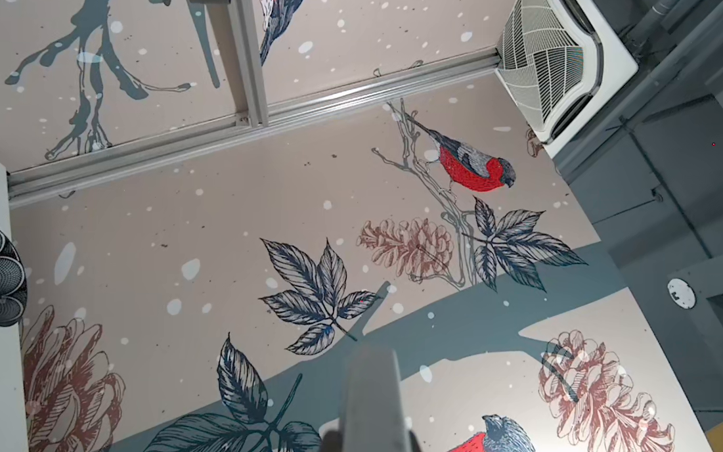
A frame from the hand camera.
pixel column 431, row 300 depth value ... 756 mm
less depth (pixel column 105, row 212 vs pixel column 78, row 39) ... pixel column 78, row 39
pixel column 126, row 197 compared to pixel column 164, row 10, nearer ... pixel column 164, row 10
